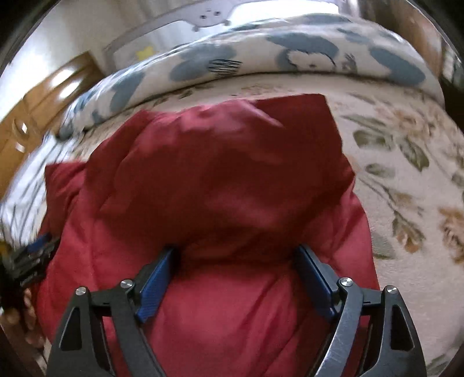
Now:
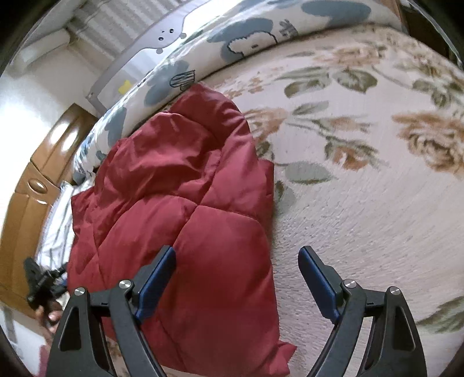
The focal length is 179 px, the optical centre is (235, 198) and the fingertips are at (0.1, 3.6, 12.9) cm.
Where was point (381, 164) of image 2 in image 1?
[426, 252]
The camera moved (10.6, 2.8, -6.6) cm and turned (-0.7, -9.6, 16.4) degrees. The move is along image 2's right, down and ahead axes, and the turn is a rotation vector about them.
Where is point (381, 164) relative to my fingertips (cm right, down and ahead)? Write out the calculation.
In image 1: (426, 252)
Lens distortion: too large to triangulate
Depth: about 13.6 cm
Right of the camera: about 15.0 cm
Down from the camera: about -3.5 cm
From the fingertips = (right, down, depth) - fingertips = (15.0, -3.5, 13.6) - (0.1, 3.6, 12.9) = (14.9, -7.1, 0.7) cm
Is that point where the fingertips would close? no
